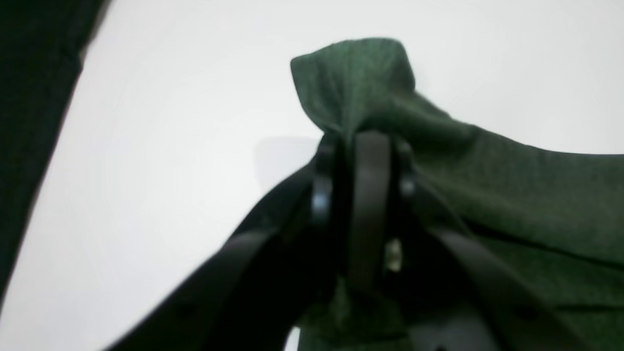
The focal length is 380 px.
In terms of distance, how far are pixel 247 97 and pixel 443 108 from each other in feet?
0.308

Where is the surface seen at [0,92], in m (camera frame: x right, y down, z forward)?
(-0.144, -0.039, 0.200)

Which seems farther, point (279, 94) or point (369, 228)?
point (279, 94)

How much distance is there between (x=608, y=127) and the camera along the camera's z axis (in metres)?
0.169

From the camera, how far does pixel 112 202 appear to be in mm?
179

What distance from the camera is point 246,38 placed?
19.9 cm

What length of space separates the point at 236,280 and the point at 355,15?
0.550 feet

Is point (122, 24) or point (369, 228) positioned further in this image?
point (122, 24)

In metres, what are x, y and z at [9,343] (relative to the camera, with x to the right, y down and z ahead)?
(-0.119, 0.067, 0.166)

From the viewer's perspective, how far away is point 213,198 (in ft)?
0.577

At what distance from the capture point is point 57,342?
0.164 meters

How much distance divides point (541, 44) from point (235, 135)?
0.527 feet

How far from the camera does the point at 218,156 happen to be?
7.15 inches

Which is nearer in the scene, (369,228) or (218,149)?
(369,228)

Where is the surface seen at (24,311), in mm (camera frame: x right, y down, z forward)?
(-115, 55, 169)

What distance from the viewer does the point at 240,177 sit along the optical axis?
0.178 metres

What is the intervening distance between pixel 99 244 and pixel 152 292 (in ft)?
0.103

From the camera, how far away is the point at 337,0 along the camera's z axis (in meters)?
0.202

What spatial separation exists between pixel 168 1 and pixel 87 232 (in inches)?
4.74

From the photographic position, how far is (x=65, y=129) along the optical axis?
0.192m

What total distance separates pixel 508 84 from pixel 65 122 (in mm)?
210
